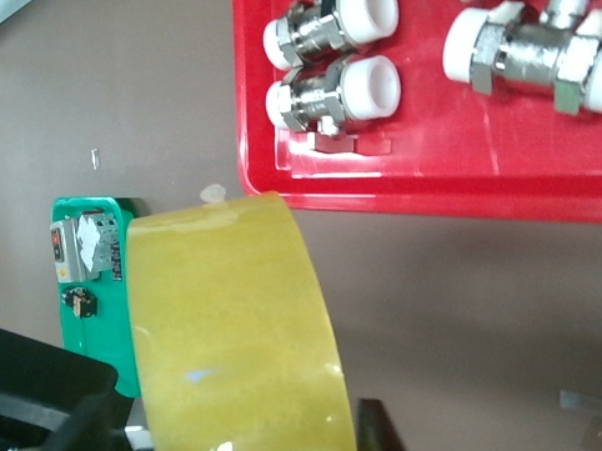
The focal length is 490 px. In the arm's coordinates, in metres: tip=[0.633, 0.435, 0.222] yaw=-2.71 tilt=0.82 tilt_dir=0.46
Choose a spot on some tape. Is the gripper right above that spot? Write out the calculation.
Tape: at (245, 390)
Spot straight below the gripper: (502, 294)
Gap right in the picture ~ 0.030 m (measured in the arm's xy plane; from this camera angle, the point appears left of the landing spot)
Gap up in the picture ~ 0.027 m (measured in the arm's xy plane; from this camera angle, the point appears below the landing spot)
Picture right, in the arm's axes = (cos(yaw), sin(yaw)) = (cos(-2.71), sin(-2.71)) = (-0.908, -0.418)
Picture up, in the arm's axes = (-sin(yaw), cos(yaw)) = (0.418, -0.908)
Move = gap right * picture right + gap up * picture up = 0.030 * (-0.908, -0.418) + 0.027 * (0.418, -0.908) = (-0.016, -0.037) m
Target = tip + move = (0.633, 0.435) + (-0.016, -0.037) = (0.617, 0.398) m
Distance to move = sqrt((-0.016)**2 + (-0.037)**2) = 0.040 m
Lined up (within 0.02 m)? 0.040 >= 0.02, so no
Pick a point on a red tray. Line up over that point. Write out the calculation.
Red tray: at (467, 153)
Spot straight below the gripper: (502, 294)
Gap right in the picture ~ -0.025 m
Gap up in the picture ~ 0.093 m
Picture right, in the arm's axes = (cos(yaw), sin(yaw)) = (cos(-2.71), sin(-2.71)) = (-0.908, -0.418)
Picture up, in the arm's axes = (-sin(yaw), cos(yaw)) = (0.418, -0.908)
Move = gap right * picture right + gap up * picture up = -0.025 * (-0.908, -0.418) + 0.093 * (0.418, -0.908) = (0.062, -0.074) m
Target = tip + move = (0.633, 0.435) + (0.062, -0.074) = (0.695, 0.361) m
Distance to move = sqrt(0.062**2 + (-0.074)**2) = 0.097 m
Lined up to begin with (within 0.02 m)? 0.097 >= 0.02, so no
